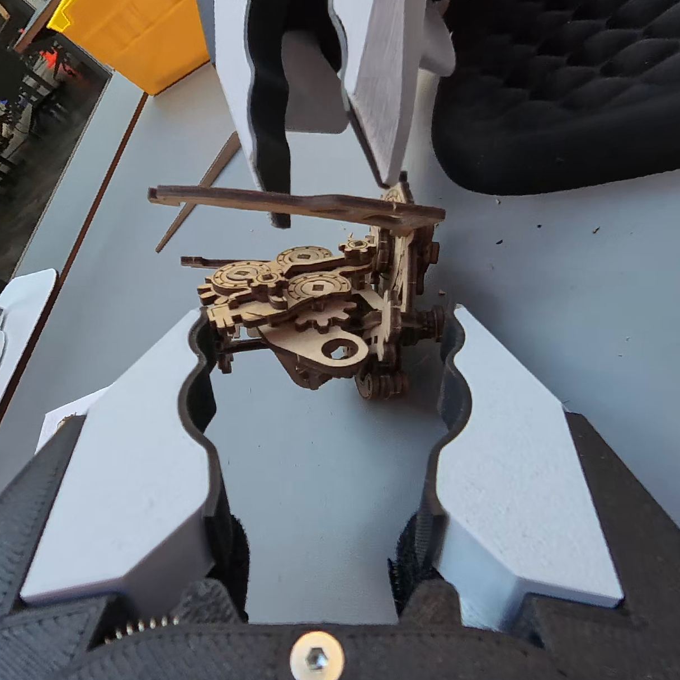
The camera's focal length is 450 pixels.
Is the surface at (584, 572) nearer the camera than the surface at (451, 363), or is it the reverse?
The surface at (584, 572).

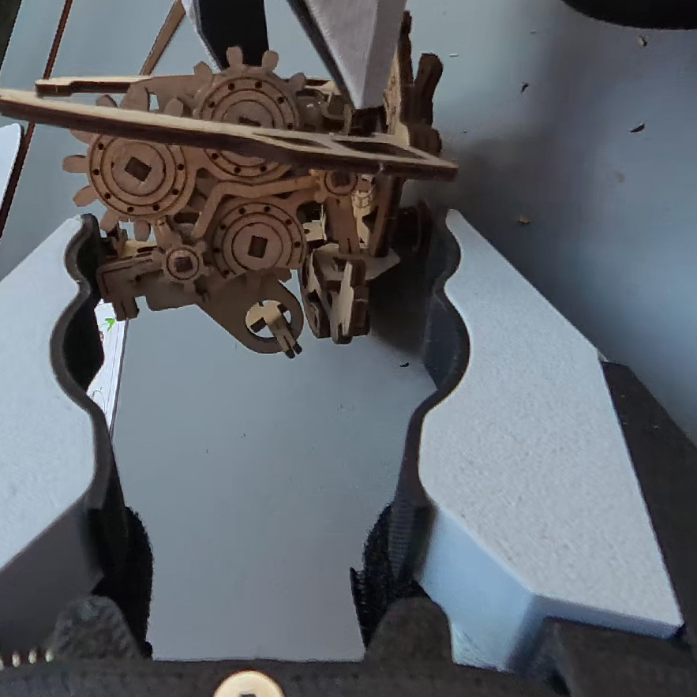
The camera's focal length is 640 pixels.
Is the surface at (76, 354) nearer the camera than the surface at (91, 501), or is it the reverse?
The surface at (91, 501).

